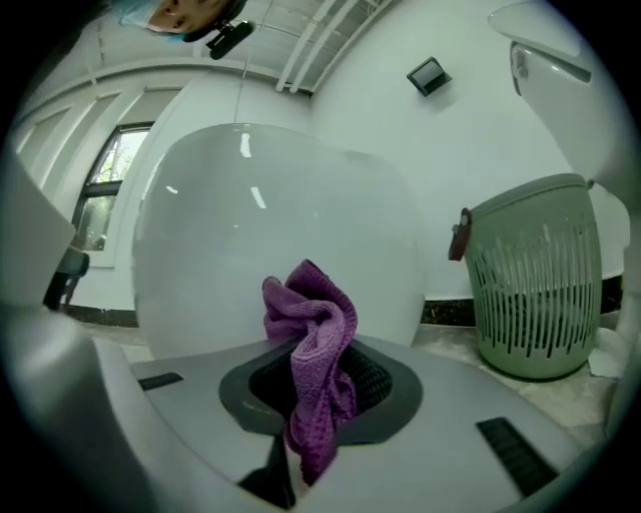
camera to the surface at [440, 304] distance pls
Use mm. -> It's about 460 mm away.
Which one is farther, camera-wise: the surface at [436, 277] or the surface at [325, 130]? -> The surface at [325, 130], by depth.
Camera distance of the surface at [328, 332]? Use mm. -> About 80 mm.
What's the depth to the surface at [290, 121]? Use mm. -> It's roughly 1261 mm from the lens.
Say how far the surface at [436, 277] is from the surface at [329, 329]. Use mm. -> Somewhere around 608 mm.
